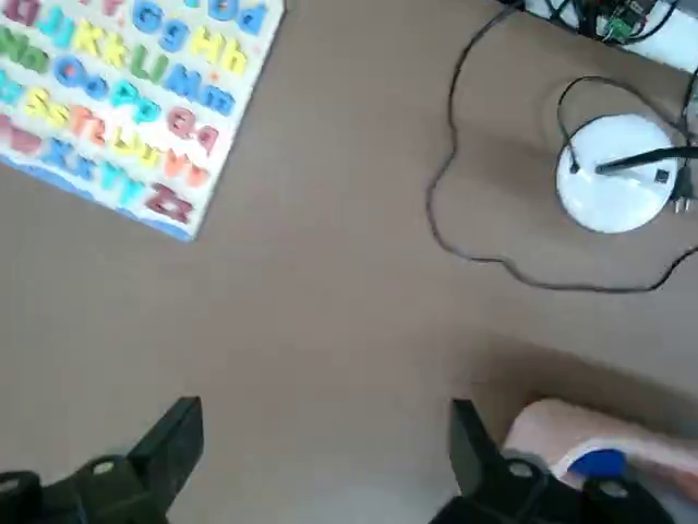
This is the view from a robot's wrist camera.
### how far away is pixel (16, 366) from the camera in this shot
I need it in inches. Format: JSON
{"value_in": 21.1}

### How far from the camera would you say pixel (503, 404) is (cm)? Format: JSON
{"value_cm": 54.8}

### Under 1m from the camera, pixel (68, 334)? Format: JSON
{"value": true}

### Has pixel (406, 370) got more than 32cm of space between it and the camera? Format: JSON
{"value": true}

